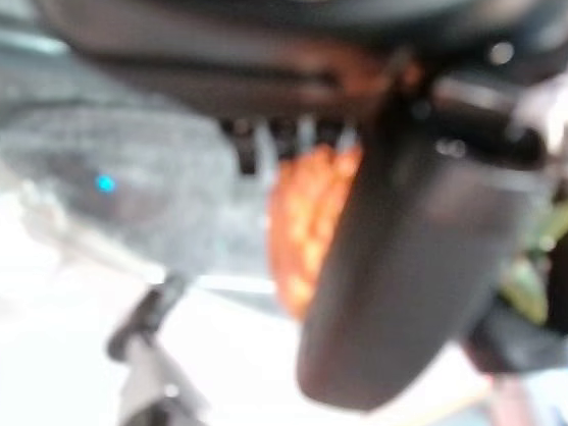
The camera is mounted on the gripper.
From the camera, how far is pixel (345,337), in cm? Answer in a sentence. The camera sees pixel (345,337) at a depth of 6.7 cm.
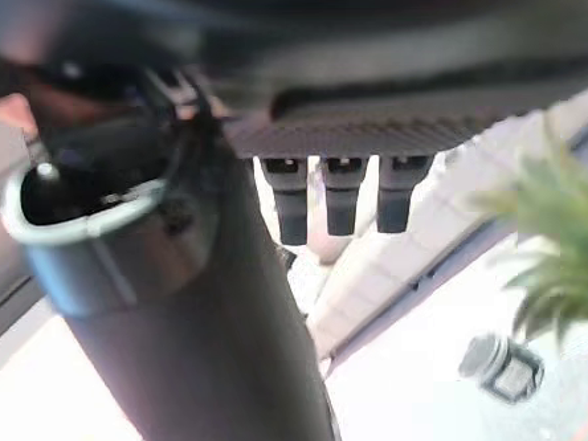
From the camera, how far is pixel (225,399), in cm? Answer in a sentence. The camera sees pixel (225,399) at a depth of 6.2 cm.
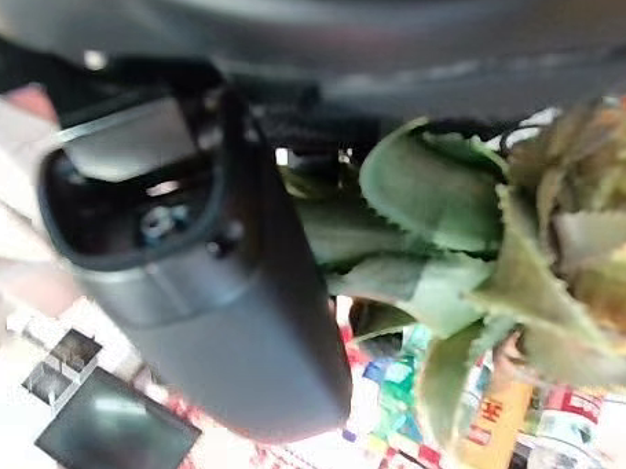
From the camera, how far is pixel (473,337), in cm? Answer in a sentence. The camera sees pixel (473,337) at a depth of 9.1 cm.
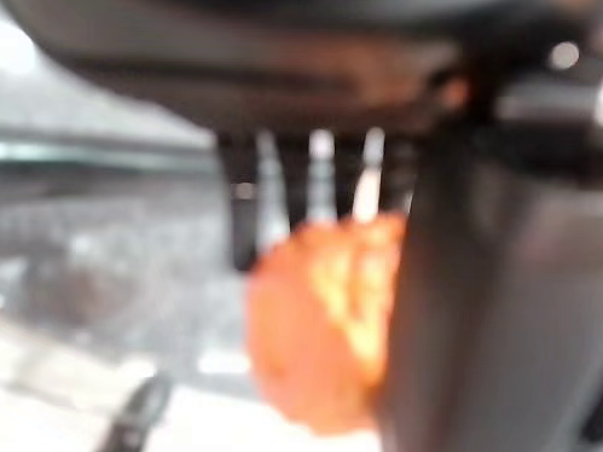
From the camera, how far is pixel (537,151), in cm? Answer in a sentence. The camera sees pixel (537,151) at a depth of 4.9 cm.
